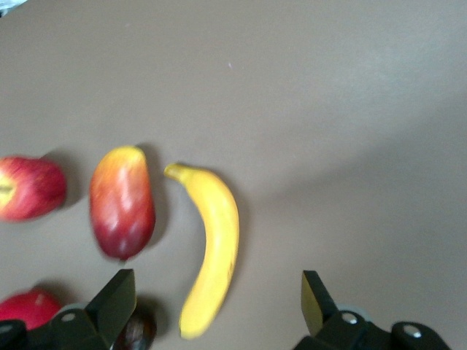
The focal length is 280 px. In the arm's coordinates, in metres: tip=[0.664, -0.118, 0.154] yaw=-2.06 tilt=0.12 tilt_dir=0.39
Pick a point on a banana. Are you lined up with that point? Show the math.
Banana: at (215, 243)
Going straight down, the gripper lands at: (237, 237)
Error right in the picture ~ -0.022 m
Error up in the picture ~ -0.006 m
Picture right, in the arm's axes = (cos(yaw), sin(yaw)) = (cos(-2.06), sin(-2.06)) = (-0.470, -0.883)
Picture up, in the arm's axes = (-sin(yaw), cos(yaw)) = (0.883, -0.470)
Move = error right * picture right + error up * picture up = -0.022 * (-0.470, -0.883) + (-0.006) * (0.883, -0.470) = (0.005, 0.022) m
Target = tip + move = (0.664, -0.118) + (0.005, 0.022) = (0.669, -0.096) m
Length of the move = sqrt(0.005**2 + 0.022**2) = 0.023 m
Lined up (within 0.02 m)? 0.023 >= 0.02, so no
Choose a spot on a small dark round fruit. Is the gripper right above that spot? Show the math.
Small dark round fruit: at (135, 331)
Going straight down, the gripper lands at: (237, 237)
Error right in the picture ~ -0.107 m
Error up in the picture ~ -0.097 m
Picture right, in the arm's axes = (cos(yaw), sin(yaw)) = (cos(-2.06), sin(-2.06)) = (-0.470, -0.883)
Picture up, in the arm's axes = (-sin(yaw), cos(yaw)) = (0.883, -0.470)
Move = error right * picture right + error up * picture up = -0.107 * (-0.470, -0.883) + (-0.097) * (0.883, -0.470) = (-0.035, 0.140) m
Target = tip + move = (0.664, -0.118) + (-0.035, 0.140) = (0.629, 0.022) m
Length of the move = sqrt((-0.035)**2 + 0.140**2) = 0.144 m
Lined up (within 0.02 m)? 0.144 >= 0.02, so no
